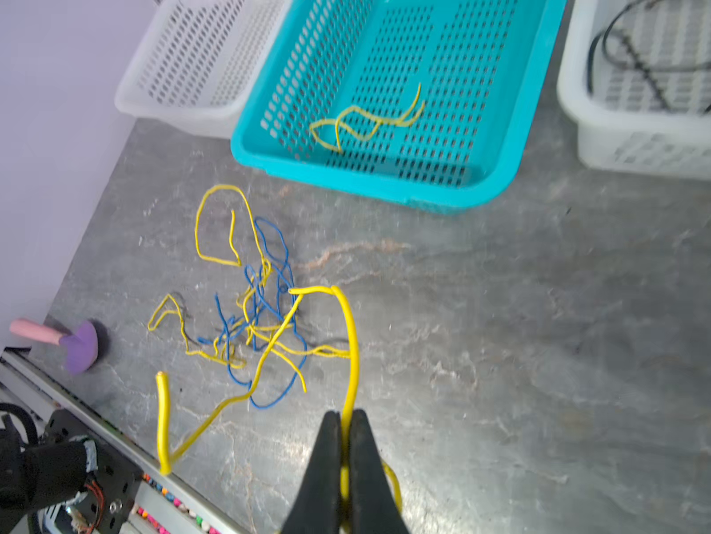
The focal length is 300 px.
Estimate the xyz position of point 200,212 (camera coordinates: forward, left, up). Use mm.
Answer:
(438, 233, 76)

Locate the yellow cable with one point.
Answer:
(349, 352)

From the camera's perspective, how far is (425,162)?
1.091 ft

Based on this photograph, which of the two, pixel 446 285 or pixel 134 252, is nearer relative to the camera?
pixel 446 285

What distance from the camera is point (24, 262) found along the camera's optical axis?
0.493m

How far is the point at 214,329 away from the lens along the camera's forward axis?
37.4cm

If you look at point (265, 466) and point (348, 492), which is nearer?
point (348, 492)

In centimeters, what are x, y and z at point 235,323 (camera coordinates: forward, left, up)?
(36.5, 14.8, -6.5)

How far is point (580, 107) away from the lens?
7.57 inches

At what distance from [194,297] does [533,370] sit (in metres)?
0.395

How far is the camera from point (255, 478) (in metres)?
0.309

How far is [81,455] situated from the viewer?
0.360 metres

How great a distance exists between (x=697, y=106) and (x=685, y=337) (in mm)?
185

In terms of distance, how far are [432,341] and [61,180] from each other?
68.7 centimetres

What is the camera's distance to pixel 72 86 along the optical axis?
515 millimetres

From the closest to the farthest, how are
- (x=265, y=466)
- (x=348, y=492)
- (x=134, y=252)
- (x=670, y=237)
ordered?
(x=348, y=492) → (x=670, y=237) → (x=265, y=466) → (x=134, y=252)

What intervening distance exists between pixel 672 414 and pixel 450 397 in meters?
0.148

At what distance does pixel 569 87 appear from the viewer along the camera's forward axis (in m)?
0.198
